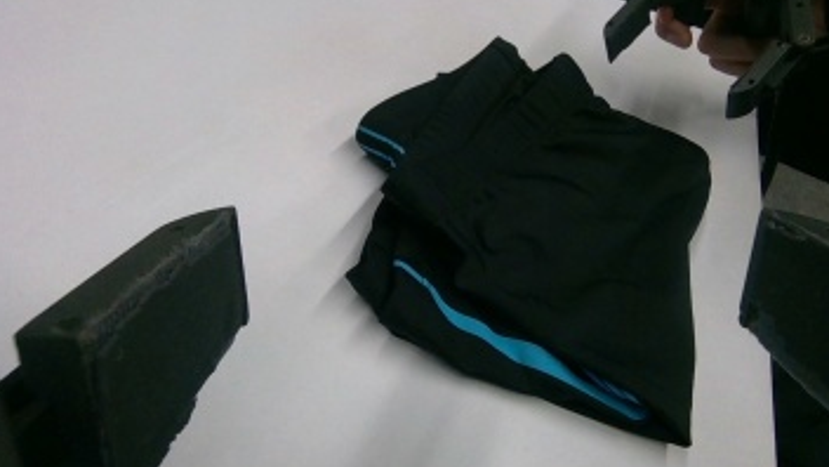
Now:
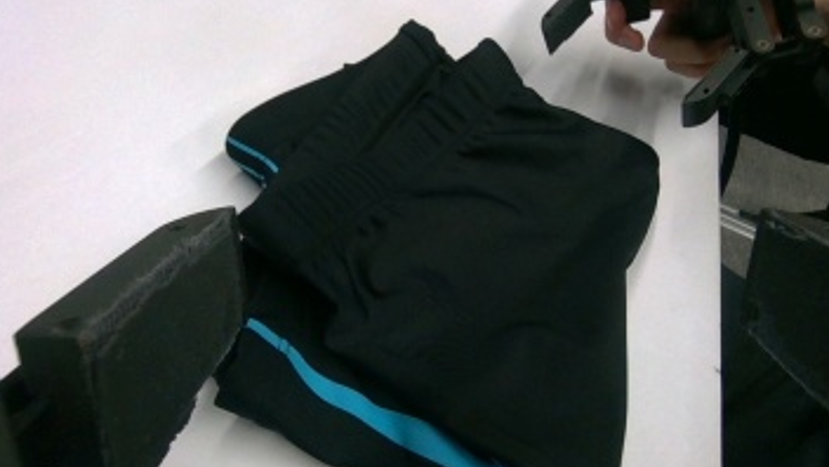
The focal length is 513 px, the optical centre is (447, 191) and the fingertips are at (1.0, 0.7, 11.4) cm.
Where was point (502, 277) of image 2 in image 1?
[585, 245]
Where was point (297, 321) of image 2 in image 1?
[430, 267]
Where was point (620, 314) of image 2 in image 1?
[684, 279]
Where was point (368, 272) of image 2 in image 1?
[482, 233]
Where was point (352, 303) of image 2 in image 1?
[474, 254]
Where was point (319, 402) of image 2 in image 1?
[453, 327]
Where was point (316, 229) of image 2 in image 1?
[445, 196]
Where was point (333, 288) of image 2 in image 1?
[462, 240]
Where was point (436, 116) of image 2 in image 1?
[523, 116]
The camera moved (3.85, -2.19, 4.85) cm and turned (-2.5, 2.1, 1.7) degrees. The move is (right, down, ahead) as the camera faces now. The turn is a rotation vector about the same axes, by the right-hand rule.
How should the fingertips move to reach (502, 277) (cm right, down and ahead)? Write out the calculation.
Same point in image 1: (585, 245)
Lens distortion: small
Without the rotation = (585, 245) rotated by (2.5, -2.1, -1.7) degrees = (566, 218)
Parallax in x = 566 - 502 = 64 px
Pixels from centre = 566 - 447 = 119 px
Depth = (focal length * move right - pixels from centre * move ahead) / parallax = (513 * 3.85 - 119 * 4.85) / 64 = (1975.05 - 577.15) / 64 = 1397.9 / 64 = 21.8 cm
Right of the camera = (x - centre x) * depth / focal length = (502 - 447) * 21.8 / 513 = 2.3 cm
Down from the camera = (y - centre y) * depth / focal length = (277 - 191) * 21.8 / 513 = 3.7 cm
Offset = (right, down, depth) - fingertips = (2.3, 3.7, 21.8) - (1.0, 0.7, 11.4) = (1.3, 3.0, 10.4) cm
If I closed now, would that point be between the fingertips? no
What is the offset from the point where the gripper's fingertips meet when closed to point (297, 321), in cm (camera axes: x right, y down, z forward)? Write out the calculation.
Same point in image 1: (430, 267)
Lens distortion: small
Without the rotation = (430, 267) rotated by (2.5, -2.1, -1.7) degrees = (413, 245)
Parallax in x = 413 - 297 = 116 px
Pixels from centre = 413 - 447 = -34 px
Depth = (focal length * move right - pixels from centre * move ahead) / parallax = (513 * 3.85 - (-34) * 4.85) / 116 = (1975.05 - (-164.9)) / 116 = 2139.95 / 116 = 18.4 cm
Right of the camera = (x - centre x) * depth / focal length = (297 - 447) * 18.4 / 513 = -5.4 cm
Down from the camera = (y - centre y) * depth / focal length = (321 - 191) * 18.4 / 513 = 4.7 cm
Offset = (right, down, depth) - fingertips = (-5.4, 4.7, 18.4) - (1.0, 0.7, 11.4) = (-6.4, 4.0, 7.0) cm
If I closed now, would that point be between the fingertips? no
